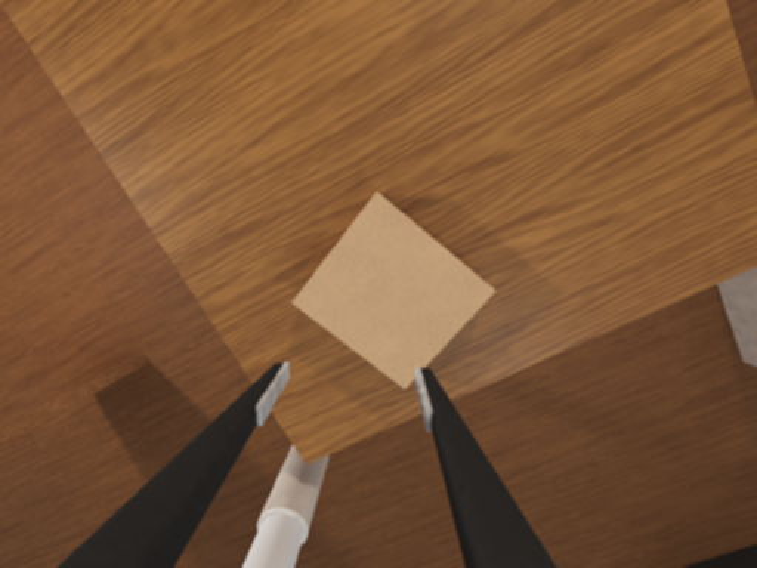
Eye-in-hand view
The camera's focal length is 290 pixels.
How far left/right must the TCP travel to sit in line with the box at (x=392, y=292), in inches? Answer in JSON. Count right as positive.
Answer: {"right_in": 1.2}
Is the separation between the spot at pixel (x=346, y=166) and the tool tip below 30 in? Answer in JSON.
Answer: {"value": true}
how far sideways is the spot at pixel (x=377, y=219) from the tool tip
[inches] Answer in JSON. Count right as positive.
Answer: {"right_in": 0.4}
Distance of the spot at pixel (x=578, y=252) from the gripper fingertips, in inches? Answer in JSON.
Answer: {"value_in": 16.1}
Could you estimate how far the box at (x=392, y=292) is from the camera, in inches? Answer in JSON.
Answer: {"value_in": 15.1}
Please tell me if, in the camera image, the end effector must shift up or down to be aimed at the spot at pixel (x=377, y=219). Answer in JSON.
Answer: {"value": "up"}
